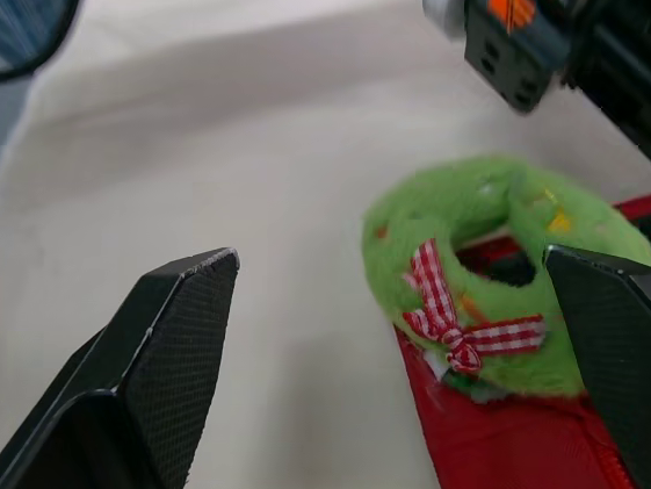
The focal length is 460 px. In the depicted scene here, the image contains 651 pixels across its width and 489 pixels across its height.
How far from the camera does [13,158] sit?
0.201 m

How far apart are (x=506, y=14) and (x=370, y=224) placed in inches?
2.69

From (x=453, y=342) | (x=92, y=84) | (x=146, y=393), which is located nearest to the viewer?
(x=146, y=393)

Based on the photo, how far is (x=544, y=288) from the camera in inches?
4.01

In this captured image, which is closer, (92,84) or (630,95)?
(630,95)

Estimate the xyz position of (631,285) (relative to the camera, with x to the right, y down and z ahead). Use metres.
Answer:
(0.049, 0.007, 0.070)

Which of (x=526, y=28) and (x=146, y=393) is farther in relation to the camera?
(x=526, y=28)

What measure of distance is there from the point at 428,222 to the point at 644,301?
5.8 cm

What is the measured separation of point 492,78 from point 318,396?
4.43 inches

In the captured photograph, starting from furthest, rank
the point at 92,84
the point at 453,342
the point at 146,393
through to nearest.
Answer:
1. the point at 92,84
2. the point at 453,342
3. the point at 146,393

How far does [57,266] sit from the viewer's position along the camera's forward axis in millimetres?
165

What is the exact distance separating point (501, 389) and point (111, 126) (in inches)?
7.55

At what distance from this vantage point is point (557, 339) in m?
0.098

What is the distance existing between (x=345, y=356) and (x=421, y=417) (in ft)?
0.095

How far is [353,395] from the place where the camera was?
0.124 m

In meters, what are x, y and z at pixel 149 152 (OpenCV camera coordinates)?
(-0.075, -0.039, 0.192)

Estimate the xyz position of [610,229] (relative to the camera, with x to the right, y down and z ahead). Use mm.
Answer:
(65, -3, 98)

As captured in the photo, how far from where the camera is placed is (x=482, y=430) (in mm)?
103

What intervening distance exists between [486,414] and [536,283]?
0.033 metres

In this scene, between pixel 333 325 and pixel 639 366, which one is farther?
pixel 333 325

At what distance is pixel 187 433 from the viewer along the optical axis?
73 millimetres

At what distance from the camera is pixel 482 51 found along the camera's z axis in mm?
137

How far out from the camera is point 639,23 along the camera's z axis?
106 millimetres
